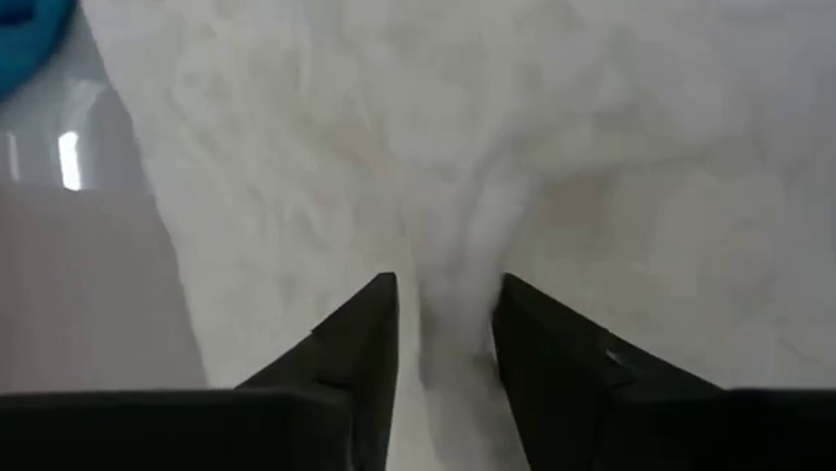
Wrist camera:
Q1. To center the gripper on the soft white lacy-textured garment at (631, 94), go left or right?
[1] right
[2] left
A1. [1] right

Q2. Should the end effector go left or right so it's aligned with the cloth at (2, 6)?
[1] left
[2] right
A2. [1] left

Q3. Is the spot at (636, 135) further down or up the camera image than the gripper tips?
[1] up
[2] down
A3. [1] up

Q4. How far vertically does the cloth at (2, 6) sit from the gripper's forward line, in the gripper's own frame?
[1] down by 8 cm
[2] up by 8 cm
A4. [2] up by 8 cm

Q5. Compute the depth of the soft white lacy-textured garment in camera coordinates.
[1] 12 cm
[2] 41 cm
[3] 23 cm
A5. [1] 12 cm

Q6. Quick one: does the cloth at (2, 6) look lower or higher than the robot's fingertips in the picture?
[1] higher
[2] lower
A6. [1] higher

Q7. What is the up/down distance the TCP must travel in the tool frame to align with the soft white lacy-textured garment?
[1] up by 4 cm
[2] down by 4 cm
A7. [1] up by 4 cm

